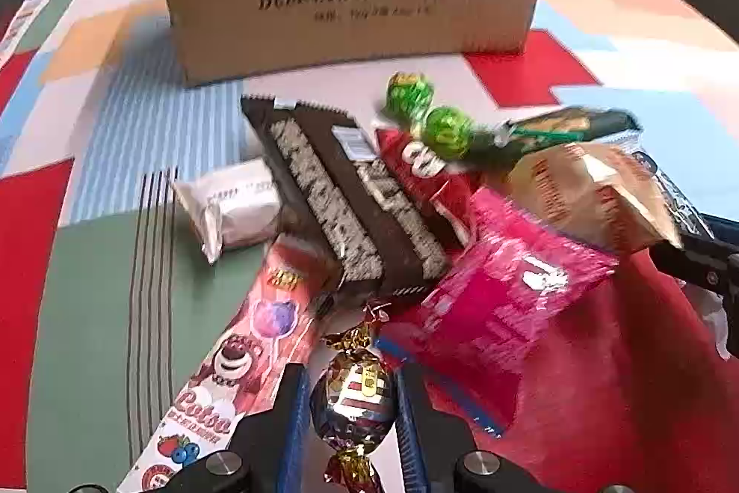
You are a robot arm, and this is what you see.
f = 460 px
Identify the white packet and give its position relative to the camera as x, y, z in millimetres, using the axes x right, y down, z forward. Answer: (-46, -21, 171)
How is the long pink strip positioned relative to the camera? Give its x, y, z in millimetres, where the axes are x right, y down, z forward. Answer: (-38, 38, 149)
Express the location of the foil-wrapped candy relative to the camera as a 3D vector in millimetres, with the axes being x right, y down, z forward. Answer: (1, 35, 107)
